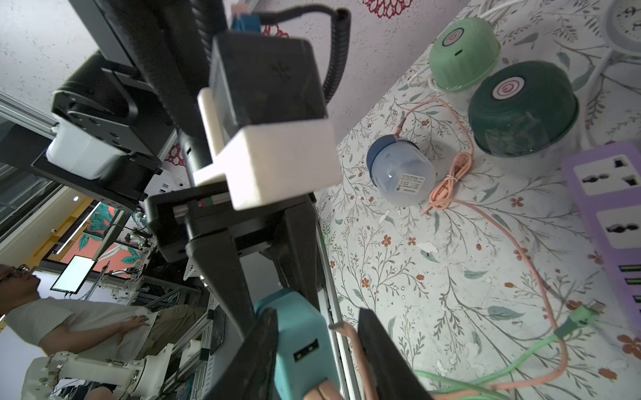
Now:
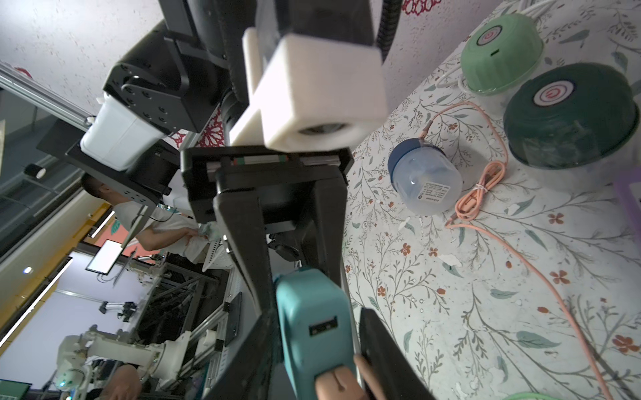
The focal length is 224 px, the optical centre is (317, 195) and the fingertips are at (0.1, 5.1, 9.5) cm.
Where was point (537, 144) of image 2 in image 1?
[497, 134]
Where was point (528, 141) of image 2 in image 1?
[489, 132]
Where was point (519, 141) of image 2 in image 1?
[482, 133]
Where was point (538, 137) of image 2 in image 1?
[497, 128]
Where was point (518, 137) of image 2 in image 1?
[481, 129]
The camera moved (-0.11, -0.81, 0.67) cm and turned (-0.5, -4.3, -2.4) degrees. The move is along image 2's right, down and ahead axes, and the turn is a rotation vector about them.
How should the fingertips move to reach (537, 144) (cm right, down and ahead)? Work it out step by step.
Match in image 1: (497, 134)
Lens distortion: small
Without the rotation = (497, 134) rotated by (0.5, 4.3, 2.4) degrees = (530, 136)
Shift in y = 136 - 144 = -8 px, too small to triangulate
Depth ≈ 21.7 cm
Right of the camera ≈ 21.4 cm
Down from the camera ≈ -4.6 cm
Offset = (right, down, depth) - fingertips = (21.4, -4.6, 21.7) - (0.1, 5.1, 9.5) = (21.3, -9.7, 12.2) cm
If I closed now, would that point be between the fingertips? no
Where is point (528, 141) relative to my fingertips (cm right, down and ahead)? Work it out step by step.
Match in image 1: (489, 132)
Lens distortion: small
Without the rotation = (489, 132) rotated by (0.5, 4.3, 2.4) degrees = (521, 134)
Shift in x = 521 - 528 = -7 px, too small to triangulate
Depth ≈ 22.2 cm
Right of the camera ≈ 20.9 cm
Down from the camera ≈ -5.0 cm
Offset = (right, down, depth) - fingertips = (20.9, -5.0, 22.2) - (0.1, 5.1, 9.5) = (20.8, -10.1, 12.7) cm
If I closed now, would that point be between the fingertips? no
